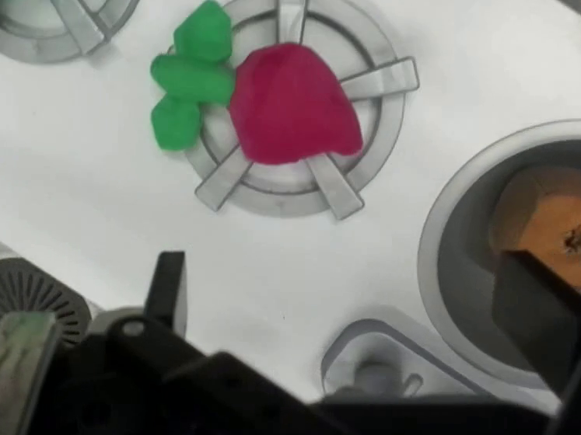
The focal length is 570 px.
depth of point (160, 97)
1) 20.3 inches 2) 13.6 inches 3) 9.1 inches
2)
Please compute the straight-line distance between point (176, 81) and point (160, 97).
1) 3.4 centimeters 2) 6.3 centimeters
1)
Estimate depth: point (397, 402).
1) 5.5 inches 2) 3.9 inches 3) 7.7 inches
2)
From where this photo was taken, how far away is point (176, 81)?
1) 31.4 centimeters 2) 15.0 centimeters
1)
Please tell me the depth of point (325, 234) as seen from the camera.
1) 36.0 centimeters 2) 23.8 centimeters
1)
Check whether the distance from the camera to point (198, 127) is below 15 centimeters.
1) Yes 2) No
2)
